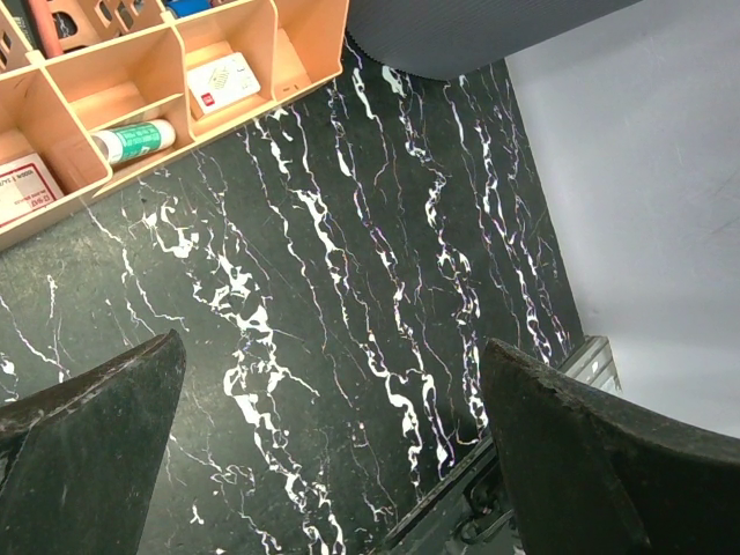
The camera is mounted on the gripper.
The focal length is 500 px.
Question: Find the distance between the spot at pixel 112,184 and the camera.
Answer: Approx. 11.5 inches

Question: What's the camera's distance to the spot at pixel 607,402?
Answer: Approx. 3.7 inches

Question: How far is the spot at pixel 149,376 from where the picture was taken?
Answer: Approx. 4.7 inches

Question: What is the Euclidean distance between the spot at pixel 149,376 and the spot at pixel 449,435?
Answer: Approx. 18.4 inches

